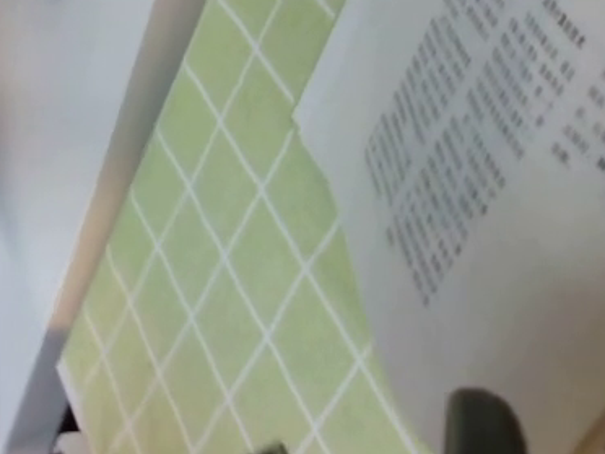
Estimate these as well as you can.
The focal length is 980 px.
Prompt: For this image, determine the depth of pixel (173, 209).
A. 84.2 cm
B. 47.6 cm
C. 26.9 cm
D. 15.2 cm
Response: B

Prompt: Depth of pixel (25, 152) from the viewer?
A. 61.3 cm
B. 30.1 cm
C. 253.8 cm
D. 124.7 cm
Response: A

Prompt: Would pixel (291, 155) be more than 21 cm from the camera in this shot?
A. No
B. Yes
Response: B

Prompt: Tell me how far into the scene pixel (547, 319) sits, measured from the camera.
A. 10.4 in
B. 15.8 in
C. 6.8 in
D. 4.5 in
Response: A

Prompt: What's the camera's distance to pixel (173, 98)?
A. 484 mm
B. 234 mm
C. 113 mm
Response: A

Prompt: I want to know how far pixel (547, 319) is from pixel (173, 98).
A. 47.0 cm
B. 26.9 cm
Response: B

